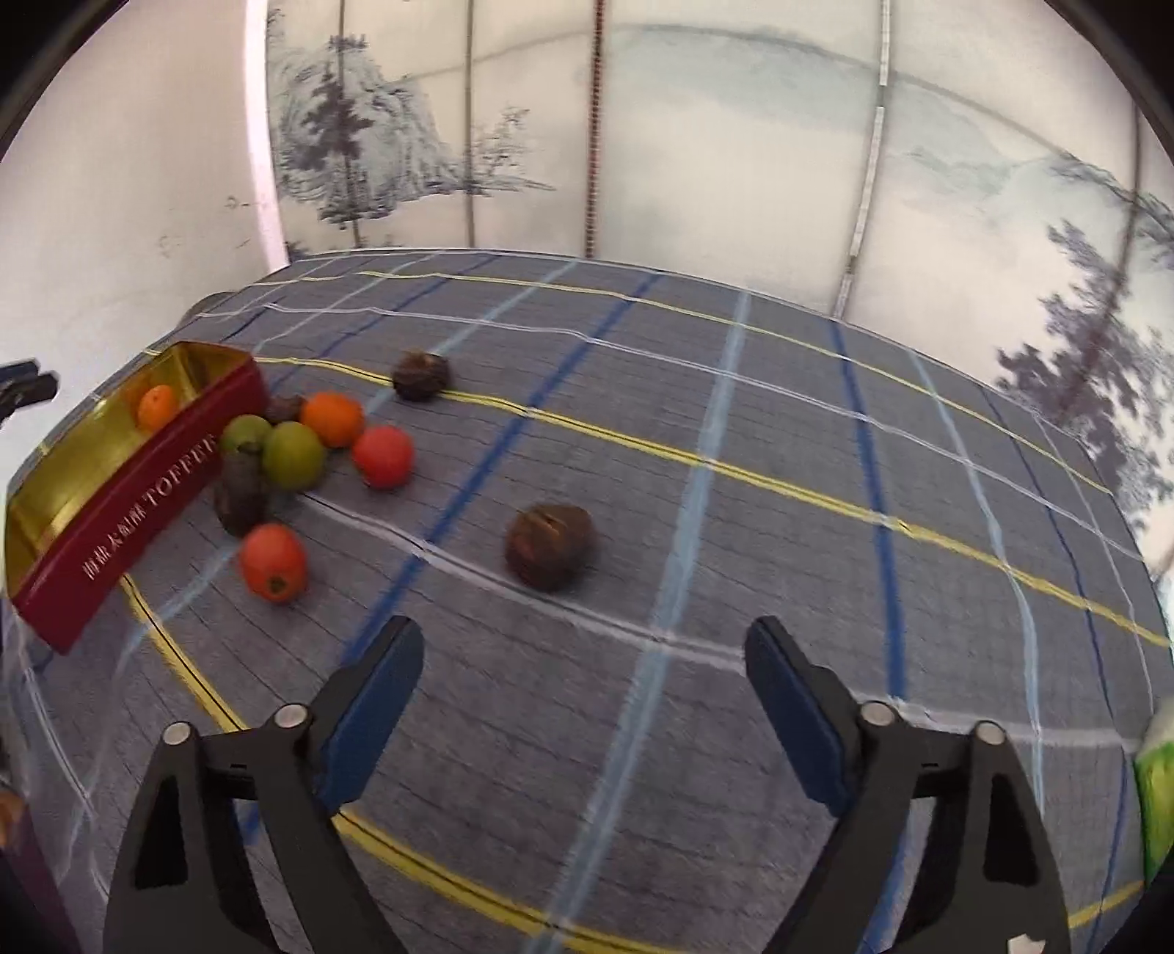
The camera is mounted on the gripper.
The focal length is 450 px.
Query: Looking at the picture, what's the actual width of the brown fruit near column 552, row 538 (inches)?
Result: roughly 1.3 inches
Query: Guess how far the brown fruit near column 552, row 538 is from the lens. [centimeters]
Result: Looks like 16.9 centimeters.
